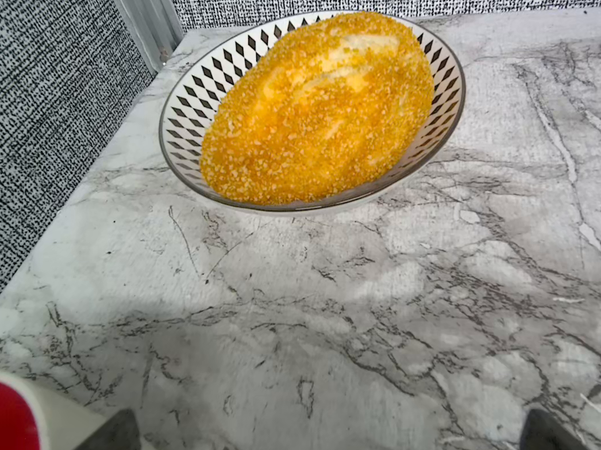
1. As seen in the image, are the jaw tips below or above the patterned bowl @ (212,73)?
below
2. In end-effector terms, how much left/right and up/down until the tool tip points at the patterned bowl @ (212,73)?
left 85 millimetres / up 40 millimetres
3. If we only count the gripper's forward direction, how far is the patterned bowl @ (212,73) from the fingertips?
255 millimetres
